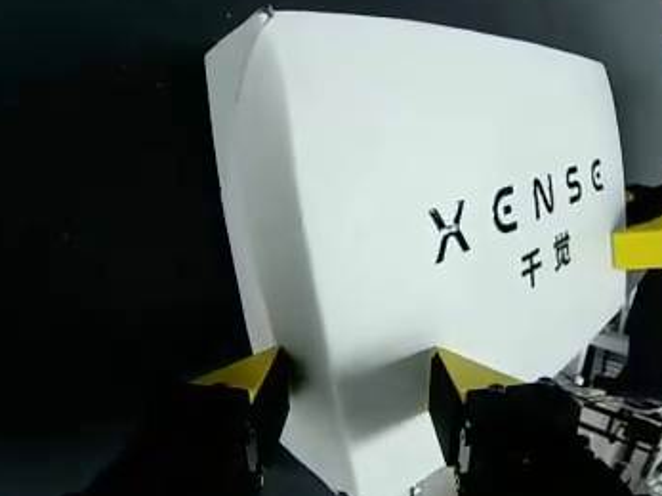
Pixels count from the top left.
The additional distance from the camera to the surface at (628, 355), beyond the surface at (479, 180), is 0.893 metres.
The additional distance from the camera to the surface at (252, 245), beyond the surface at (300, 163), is 0.020 metres.
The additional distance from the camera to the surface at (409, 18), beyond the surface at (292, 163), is 0.054 metres.
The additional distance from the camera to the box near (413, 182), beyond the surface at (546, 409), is 0.032 metres.
